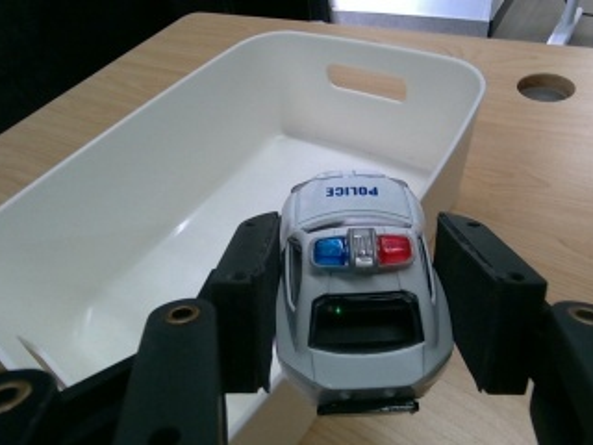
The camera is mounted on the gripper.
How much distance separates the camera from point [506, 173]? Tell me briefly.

0.302 m from the camera.

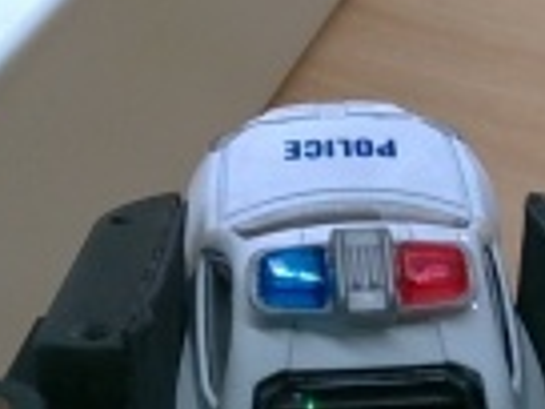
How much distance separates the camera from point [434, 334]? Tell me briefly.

0.078 m from the camera.

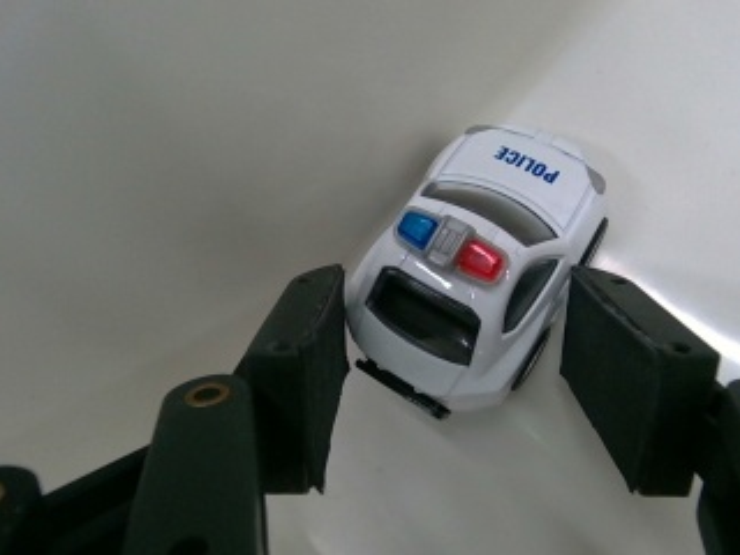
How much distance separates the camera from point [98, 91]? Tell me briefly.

0.069 m from the camera.

